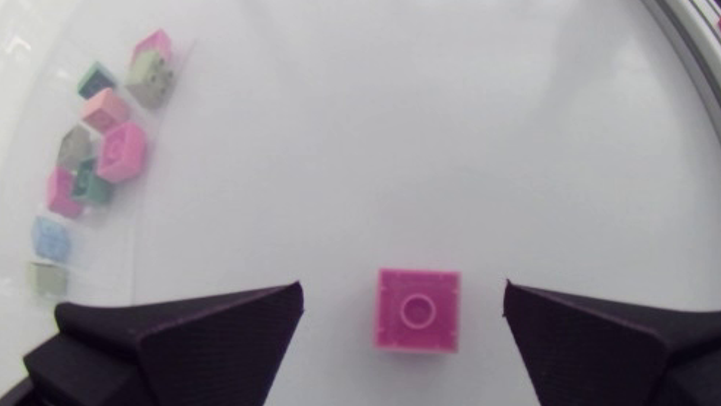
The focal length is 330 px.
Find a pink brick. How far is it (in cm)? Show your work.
Pixel: (418, 294)
Edge pixels: (376, 309), (457, 313)
Apparent size = √((457 − 376)² + (313 − 309)²) = 81 px
True size ≈ 3.1 cm
Distance = focal length × true size ÷ apparent size = 330 × 3.1 ÷ 81 = 12.6 cm
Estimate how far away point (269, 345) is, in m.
0.080
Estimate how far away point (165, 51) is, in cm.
20.6
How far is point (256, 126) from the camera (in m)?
0.177
